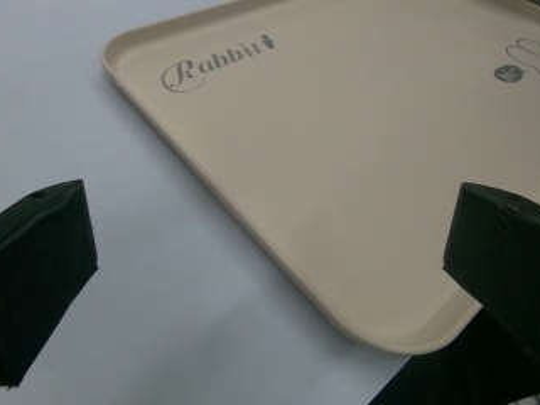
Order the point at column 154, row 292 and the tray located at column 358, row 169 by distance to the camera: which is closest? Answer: the point at column 154, row 292
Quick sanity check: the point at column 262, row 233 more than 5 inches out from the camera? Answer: yes
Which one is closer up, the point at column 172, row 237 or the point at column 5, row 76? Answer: the point at column 172, row 237
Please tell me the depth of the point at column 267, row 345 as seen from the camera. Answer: about 5.9 inches
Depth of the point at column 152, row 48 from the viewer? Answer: about 10.2 inches
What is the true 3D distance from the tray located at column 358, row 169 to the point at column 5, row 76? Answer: about 9.1 inches
